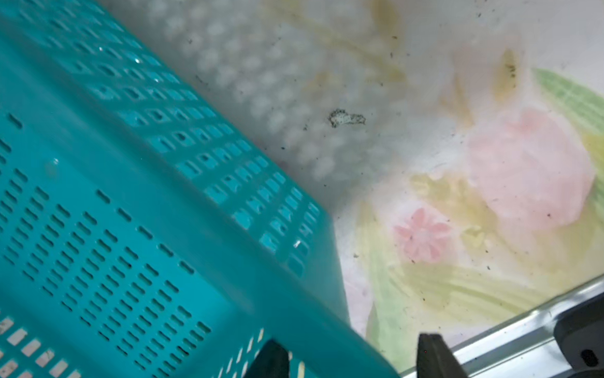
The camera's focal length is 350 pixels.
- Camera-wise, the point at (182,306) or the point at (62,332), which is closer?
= point at (182,306)
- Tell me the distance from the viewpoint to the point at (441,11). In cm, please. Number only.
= 14
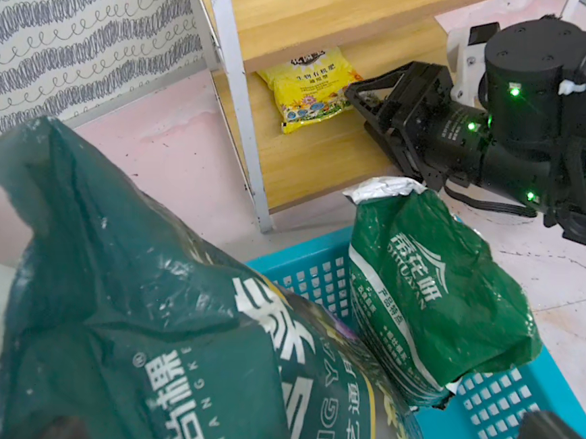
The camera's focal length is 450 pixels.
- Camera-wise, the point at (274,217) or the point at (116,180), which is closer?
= point at (116,180)
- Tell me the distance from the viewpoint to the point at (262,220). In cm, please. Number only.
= 44
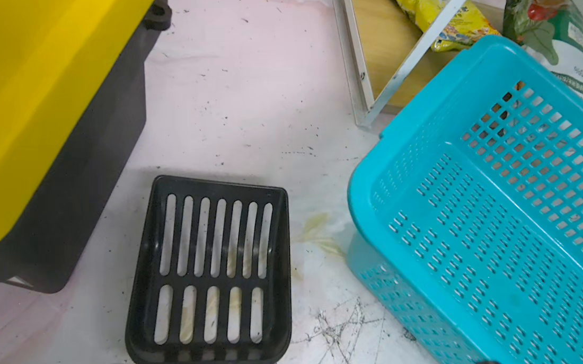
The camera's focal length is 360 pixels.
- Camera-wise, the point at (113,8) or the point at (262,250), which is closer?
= point at (113,8)
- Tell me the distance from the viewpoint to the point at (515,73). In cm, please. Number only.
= 32
